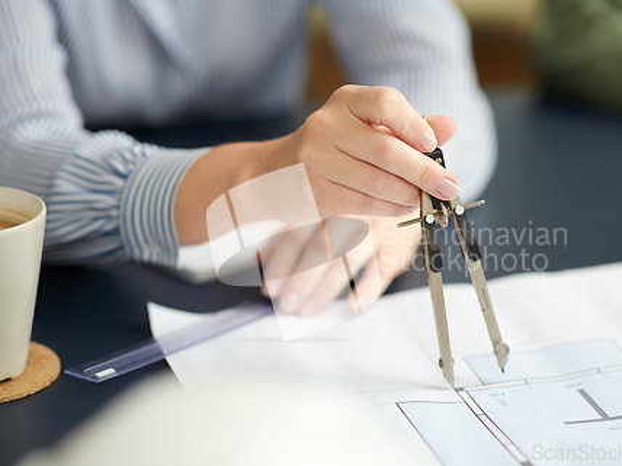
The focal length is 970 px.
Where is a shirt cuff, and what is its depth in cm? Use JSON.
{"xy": [153, 205], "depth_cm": 74.2}
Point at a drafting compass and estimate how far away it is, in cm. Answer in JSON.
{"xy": [436, 267], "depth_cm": 59.5}
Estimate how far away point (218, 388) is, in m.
0.611
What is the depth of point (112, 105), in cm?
102.2
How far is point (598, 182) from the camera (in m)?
0.905
